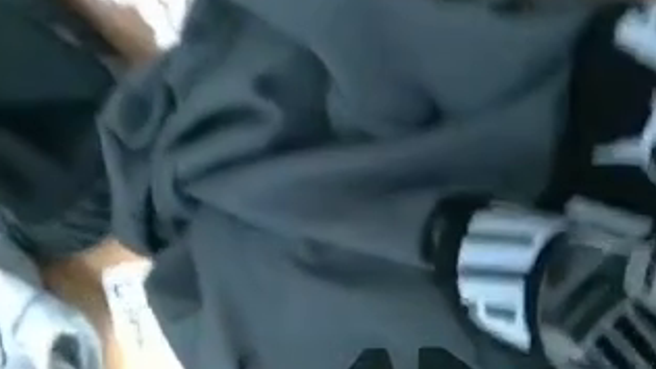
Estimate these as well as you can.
Report the point-to-point distance between the dark grey garment @ <292, 194> and pixel <217, 330>. Answer in inches. Number only.
2.1
Estimate the distance from the camera to pixel <303, 301>. Answer in inches. Number only.
8.0
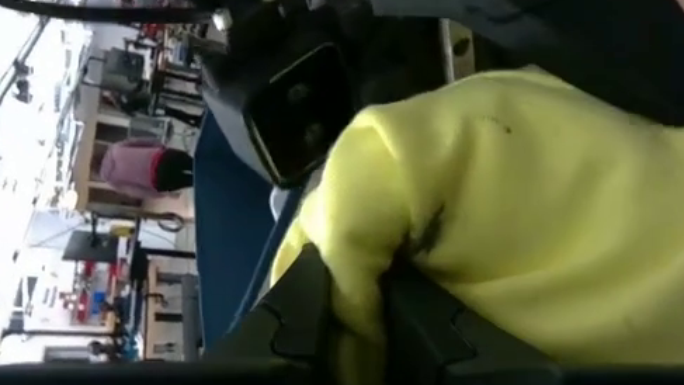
Report the point-to-point distance between the yellow fabric @ <525, 215> and pixel <577, 108>. Answer in inches. Number only.
1.0
Estimate the distance from the camera to pixel <648, 33>. Answer in inches. Number only.
3.7
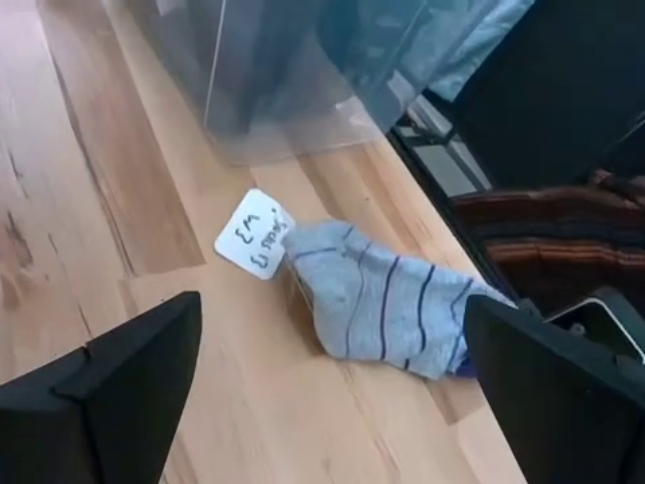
Report the point-to-point distance between the white paper tag @ <253, 231> and pixel <217, 262>. Answer in inches. Number only.
1.3
Estimate the distance from the camera to the white paper tag @ <253, 231>. Answer in inches. Number only.
10.1
